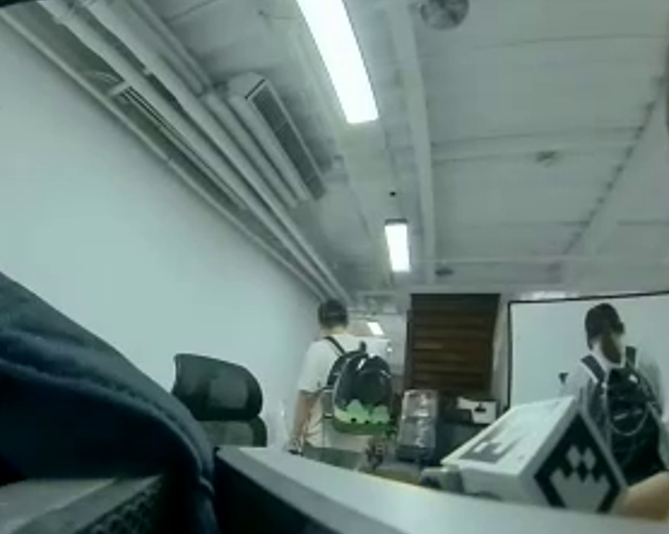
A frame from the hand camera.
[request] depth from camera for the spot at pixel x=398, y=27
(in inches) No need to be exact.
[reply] Approximately 64 in.
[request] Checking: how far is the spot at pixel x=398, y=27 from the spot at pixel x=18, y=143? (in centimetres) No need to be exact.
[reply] Estimated: 190 cm.
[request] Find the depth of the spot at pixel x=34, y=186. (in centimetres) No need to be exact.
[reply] It's roughly 130 cm from the lens.
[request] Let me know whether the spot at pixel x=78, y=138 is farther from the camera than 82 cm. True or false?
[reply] True.
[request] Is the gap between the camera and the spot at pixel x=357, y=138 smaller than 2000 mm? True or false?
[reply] False.
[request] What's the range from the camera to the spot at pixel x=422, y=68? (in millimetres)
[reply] Estimated at 2092 mm.
